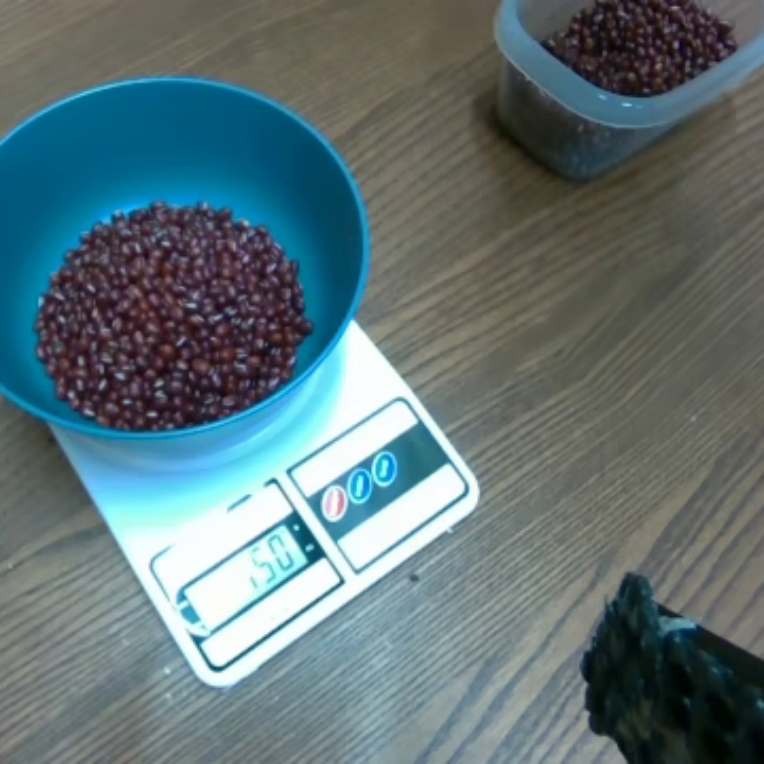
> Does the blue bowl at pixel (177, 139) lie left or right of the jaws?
Left.
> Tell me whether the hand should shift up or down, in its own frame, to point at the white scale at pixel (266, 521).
Down.
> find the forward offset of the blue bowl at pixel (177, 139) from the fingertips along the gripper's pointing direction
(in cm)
26.9 cm.
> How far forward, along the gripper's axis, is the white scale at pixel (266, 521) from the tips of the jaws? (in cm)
18.0 cm.
